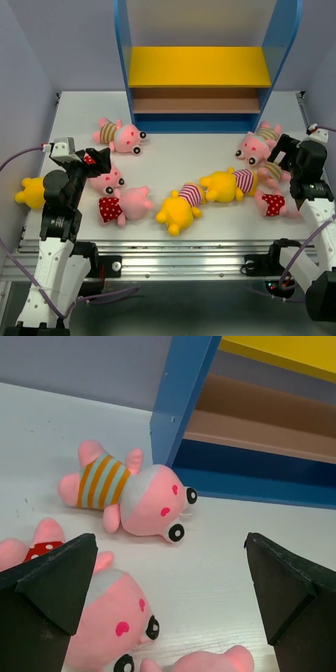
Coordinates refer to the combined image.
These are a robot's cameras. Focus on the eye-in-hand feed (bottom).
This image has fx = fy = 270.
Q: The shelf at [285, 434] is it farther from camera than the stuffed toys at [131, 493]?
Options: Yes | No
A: Yes
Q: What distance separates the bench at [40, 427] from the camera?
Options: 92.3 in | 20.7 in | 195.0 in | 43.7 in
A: 20.7 in
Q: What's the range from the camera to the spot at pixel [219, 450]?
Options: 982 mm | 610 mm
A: 610 mm
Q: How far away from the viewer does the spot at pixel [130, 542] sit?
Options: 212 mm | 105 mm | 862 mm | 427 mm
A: 427 mm
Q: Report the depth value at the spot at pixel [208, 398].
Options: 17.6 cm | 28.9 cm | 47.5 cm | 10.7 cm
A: 47.5 cm
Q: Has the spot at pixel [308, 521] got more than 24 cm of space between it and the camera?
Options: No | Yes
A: Yes
